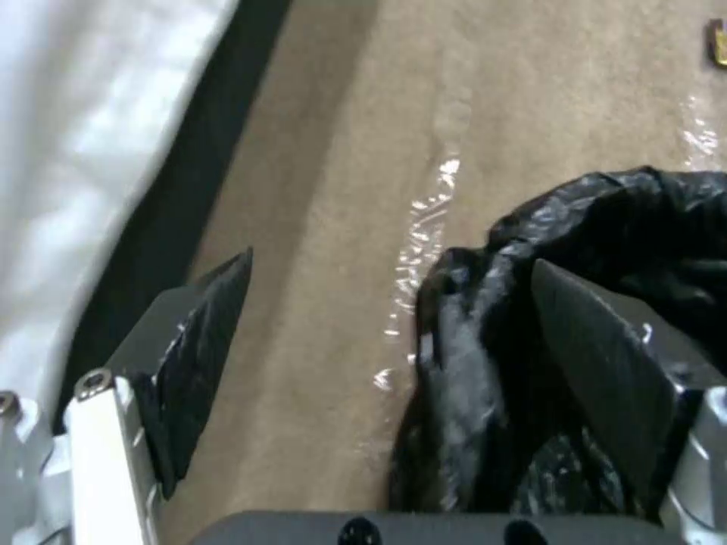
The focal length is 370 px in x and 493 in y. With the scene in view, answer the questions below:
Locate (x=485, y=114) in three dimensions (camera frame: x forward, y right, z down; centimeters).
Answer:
(56.7, 19.0, -18.1)

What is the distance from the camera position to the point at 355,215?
52.5 centimetres

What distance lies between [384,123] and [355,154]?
0.199 ft

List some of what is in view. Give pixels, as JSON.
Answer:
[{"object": "black bag", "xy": [485, 364]}]

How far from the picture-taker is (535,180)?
53.2 cm

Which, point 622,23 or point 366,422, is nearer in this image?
point 366,422

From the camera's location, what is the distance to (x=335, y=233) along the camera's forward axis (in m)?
0.517

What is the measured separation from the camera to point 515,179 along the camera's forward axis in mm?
532

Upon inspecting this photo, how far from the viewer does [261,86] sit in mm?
599

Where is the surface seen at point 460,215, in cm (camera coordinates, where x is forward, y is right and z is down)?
(51.9, 13.9, -5.9)

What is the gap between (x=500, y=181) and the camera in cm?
53.2

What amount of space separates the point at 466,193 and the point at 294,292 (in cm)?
26.2

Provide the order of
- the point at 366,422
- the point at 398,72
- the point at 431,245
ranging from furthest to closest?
1. the point at 398,72
2. the point at 431,245
3. the point at 366,422

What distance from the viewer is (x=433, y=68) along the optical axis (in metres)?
0.595

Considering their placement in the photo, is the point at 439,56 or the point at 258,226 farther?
the point at 439,56

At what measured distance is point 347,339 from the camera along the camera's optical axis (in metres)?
0.474

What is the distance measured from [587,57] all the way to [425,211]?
0.347 metres

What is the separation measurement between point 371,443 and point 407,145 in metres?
0.322
